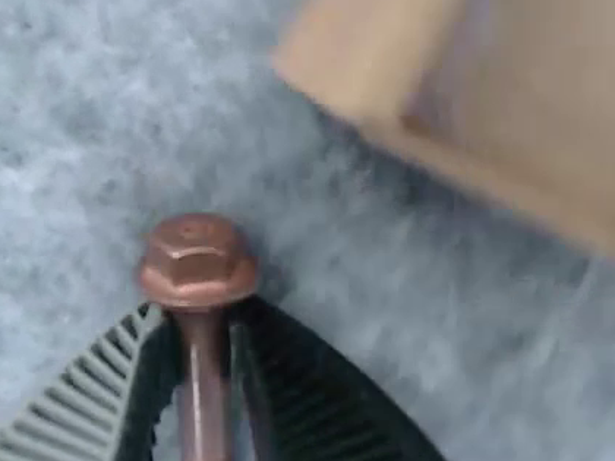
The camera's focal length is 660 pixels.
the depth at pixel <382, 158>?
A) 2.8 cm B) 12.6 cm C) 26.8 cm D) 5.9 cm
B) 12.6 cm
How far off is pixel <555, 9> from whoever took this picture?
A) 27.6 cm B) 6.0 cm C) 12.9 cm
C) 12.9 cm
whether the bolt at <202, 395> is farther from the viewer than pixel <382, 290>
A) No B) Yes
A) No
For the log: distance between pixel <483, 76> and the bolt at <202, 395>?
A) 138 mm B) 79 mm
B) 79 mm
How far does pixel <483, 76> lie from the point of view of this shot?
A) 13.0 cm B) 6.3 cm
A) 13.0 cm
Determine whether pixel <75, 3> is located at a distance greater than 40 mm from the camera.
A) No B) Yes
B) Yes
